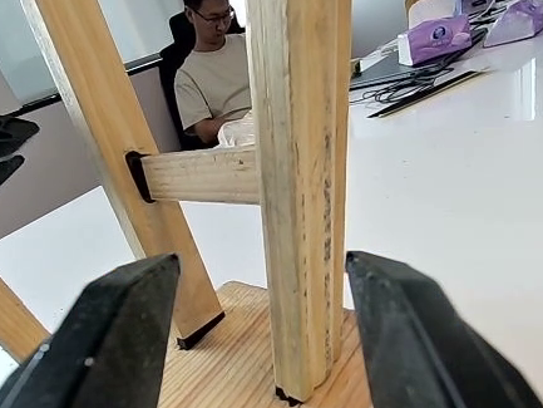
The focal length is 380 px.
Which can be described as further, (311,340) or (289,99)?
(311,340)

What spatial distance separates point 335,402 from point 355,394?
14mm

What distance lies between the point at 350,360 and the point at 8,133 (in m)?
0.220

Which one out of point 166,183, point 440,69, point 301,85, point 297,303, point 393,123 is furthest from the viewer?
point 440,69

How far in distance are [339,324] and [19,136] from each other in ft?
0.660

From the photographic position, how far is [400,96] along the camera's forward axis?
657 millimetres

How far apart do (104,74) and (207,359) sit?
0.169m

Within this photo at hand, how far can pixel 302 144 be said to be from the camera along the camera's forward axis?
0.123 metres

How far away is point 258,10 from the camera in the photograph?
0.371 ft

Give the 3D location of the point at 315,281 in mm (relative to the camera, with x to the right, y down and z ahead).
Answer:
(17, 31, 148)

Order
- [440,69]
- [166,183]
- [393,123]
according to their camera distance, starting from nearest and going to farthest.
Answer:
1. [166,183]
2. [393,123]
3. [440,69]

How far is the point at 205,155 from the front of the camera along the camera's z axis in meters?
0.172

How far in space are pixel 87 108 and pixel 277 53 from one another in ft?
0.438

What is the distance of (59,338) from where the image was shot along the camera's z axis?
63 mm

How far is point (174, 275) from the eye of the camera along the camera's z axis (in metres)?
0.100

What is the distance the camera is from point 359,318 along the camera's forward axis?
0.296ft

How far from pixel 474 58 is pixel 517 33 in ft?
0.338

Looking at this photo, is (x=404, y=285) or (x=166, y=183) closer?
(x=404, y=285)

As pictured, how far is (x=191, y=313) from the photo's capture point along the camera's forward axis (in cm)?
23.2

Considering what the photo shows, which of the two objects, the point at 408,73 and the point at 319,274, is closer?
the point at 319,274

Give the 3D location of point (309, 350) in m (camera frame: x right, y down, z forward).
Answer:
(0.016, 0.064, 0.160)

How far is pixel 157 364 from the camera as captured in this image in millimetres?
84

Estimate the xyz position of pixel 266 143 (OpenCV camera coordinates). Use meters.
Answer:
(-0.002, -0.020, 0.129)
